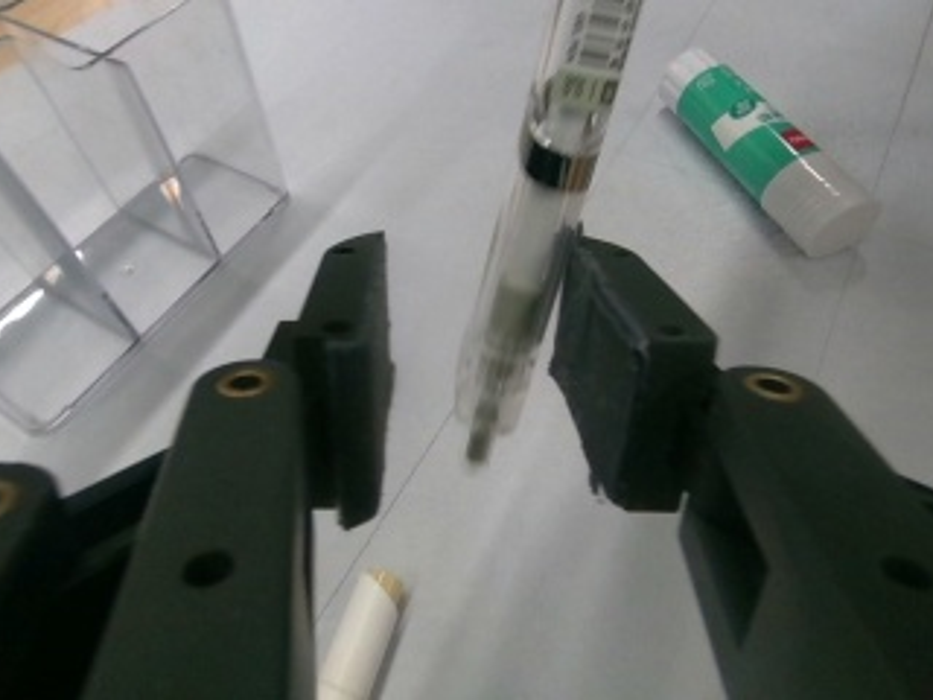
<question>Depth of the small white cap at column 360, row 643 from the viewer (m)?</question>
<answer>around 0.148 m</answer>
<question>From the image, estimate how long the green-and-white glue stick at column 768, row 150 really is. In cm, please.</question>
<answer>around 9.9 cm</answer>
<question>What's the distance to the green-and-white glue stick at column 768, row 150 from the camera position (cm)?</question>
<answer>around 21.7 cm</answer>
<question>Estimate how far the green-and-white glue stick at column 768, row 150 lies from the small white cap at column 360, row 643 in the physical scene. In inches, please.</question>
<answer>around 8.0 in</answer>
